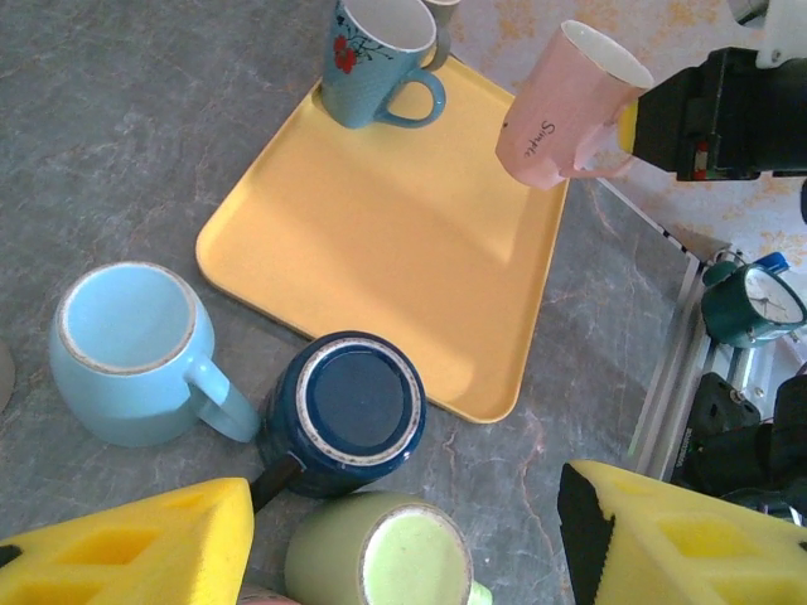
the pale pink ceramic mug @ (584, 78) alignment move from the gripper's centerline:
12.4 cm right; 6.4 cm up
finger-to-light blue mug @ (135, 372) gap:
16.7 cm
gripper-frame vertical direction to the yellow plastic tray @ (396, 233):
down
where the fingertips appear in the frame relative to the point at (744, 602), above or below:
above
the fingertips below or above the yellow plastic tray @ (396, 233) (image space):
below
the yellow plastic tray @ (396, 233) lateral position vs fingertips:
0.7 cm left
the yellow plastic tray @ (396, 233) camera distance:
43.1 cm
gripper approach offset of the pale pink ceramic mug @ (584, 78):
31.0 cm
